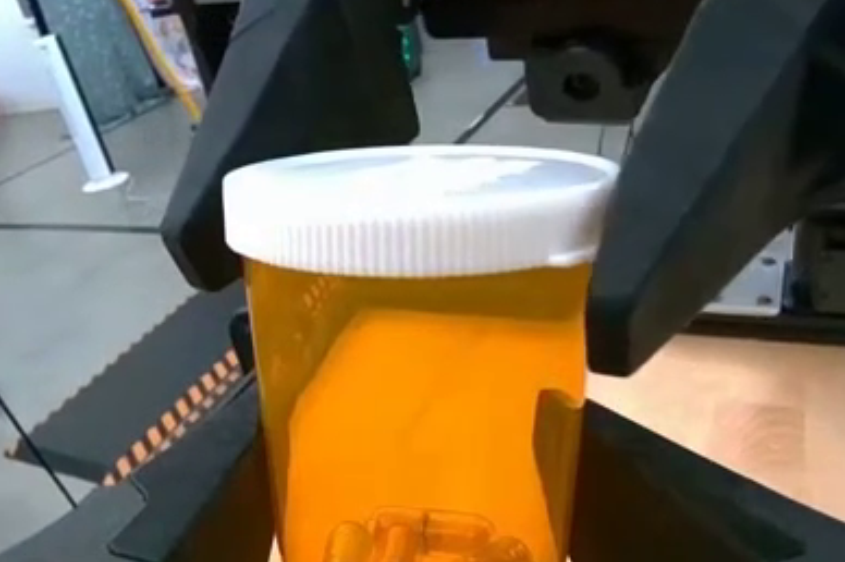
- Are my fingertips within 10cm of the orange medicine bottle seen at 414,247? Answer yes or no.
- yes
